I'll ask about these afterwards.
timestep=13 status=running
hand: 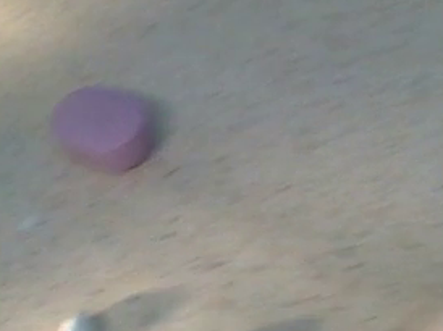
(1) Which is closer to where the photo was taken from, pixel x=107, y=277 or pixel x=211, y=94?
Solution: pixel x=107, y=277
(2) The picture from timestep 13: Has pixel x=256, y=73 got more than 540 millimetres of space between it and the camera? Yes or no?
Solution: No
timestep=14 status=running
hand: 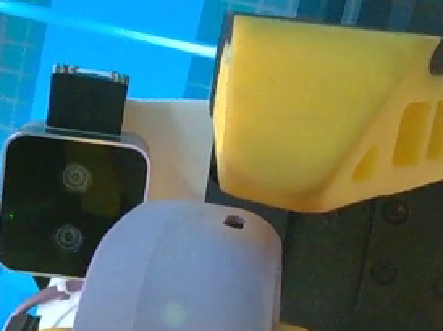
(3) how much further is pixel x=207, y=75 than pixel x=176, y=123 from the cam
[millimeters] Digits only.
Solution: 585
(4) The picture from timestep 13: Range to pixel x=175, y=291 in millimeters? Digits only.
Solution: 295
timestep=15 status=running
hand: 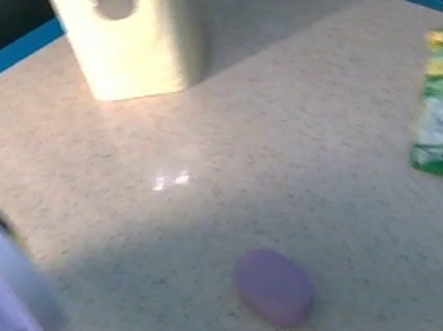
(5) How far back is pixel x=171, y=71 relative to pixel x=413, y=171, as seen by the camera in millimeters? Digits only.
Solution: 113
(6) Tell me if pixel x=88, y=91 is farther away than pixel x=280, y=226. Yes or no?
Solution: Yes
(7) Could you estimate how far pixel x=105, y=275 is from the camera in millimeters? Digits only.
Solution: 500
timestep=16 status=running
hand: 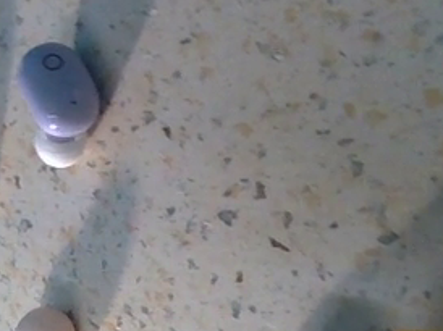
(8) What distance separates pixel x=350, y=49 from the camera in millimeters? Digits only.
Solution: 100
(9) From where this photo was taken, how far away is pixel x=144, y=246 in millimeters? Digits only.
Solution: 139
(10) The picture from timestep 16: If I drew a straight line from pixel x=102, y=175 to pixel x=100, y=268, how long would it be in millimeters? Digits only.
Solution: 23
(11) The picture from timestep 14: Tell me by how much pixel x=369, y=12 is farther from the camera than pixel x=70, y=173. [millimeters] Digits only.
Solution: 572
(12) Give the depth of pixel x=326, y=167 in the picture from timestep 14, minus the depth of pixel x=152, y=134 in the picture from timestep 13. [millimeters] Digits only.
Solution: -254
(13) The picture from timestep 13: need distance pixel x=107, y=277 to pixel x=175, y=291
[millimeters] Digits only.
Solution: 36
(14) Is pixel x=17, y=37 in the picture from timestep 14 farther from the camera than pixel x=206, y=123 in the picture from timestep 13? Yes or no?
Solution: Yes
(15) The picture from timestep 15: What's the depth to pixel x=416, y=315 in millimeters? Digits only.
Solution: 434
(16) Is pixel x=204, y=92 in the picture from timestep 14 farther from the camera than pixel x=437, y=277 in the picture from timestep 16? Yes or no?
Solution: Yes
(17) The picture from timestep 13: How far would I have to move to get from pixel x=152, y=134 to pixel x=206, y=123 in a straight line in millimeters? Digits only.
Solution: 30
